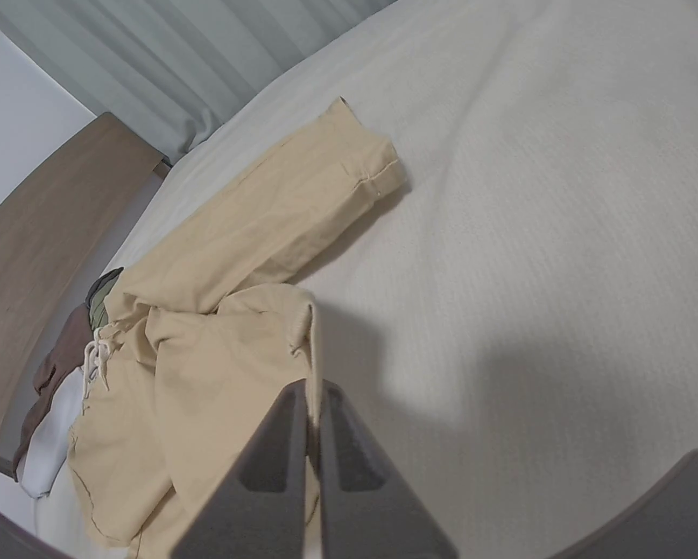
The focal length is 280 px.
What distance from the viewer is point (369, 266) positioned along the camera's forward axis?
0.148 m

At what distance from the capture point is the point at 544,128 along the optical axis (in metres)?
0.120

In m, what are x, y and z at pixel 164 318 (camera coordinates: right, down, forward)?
(-0.146, 0.035, 0.195)

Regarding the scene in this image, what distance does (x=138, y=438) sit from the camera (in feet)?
0.567

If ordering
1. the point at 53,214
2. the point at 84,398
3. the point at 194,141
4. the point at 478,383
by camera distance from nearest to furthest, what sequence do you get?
the point at 478,383 < the point at 84,398 < the point at 53,214 < the point at 194,141

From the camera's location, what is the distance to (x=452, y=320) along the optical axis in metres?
0.110

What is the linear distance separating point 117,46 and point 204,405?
144.7 cm

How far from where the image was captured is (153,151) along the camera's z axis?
1.094 meters

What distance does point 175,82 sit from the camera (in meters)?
0.873

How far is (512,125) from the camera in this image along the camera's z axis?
0.441ft

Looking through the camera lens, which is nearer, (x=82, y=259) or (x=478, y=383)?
(x=478, y=383)

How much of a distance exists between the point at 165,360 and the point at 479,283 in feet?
0.673

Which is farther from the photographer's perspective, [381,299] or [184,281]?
[184,281]

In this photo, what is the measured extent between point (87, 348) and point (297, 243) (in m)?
0.383

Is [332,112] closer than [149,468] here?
No

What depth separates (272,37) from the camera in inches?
30.51

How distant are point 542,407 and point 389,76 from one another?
1.132 ft

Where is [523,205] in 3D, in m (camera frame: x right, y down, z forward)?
(0.078, -0.030, 0.111)

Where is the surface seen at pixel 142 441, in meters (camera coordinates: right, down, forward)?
(-0.153, 0.132, 0.168)

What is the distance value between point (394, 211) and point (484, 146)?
0.207ft

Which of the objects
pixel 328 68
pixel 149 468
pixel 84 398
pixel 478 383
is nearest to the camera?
pixel 478 383

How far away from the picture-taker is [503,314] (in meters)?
0.098

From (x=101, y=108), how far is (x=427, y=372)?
1.622 meters
